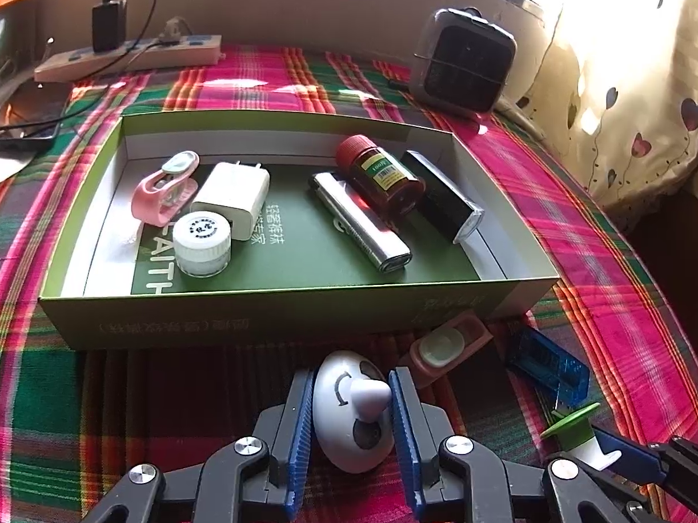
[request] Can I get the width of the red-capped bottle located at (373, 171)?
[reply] About 30 mm.
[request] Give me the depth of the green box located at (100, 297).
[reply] About 94 mm.
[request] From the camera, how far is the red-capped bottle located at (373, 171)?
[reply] About 195 mm.
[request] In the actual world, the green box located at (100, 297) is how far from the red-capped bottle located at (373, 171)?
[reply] About 156 mm.
